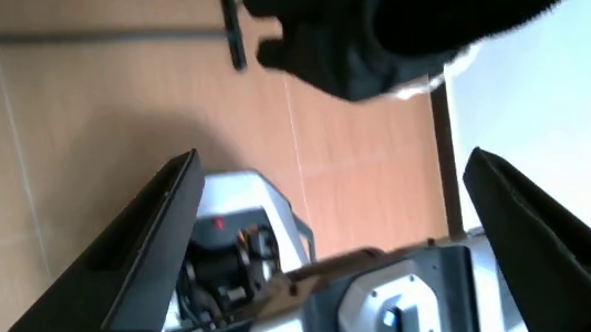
Prompt: What's the camera's distance to the point at (116, 100)? Answer in metres.
Response: 1.11

Prompt: Guess how far the point at (2, 221) is from the lens. Answer in metres.
Response: 0.95

Prompt: What distance separates the point at (589, 79) from the camera? Answer in metres.
Response: 1.27

Prompt: What's the camera depth reading for the point at (225, 11)? Answer in metres.
Response: 1.28

Prompt: Is the point at (387, 114) out past 4 meters from the camera?
Response: no

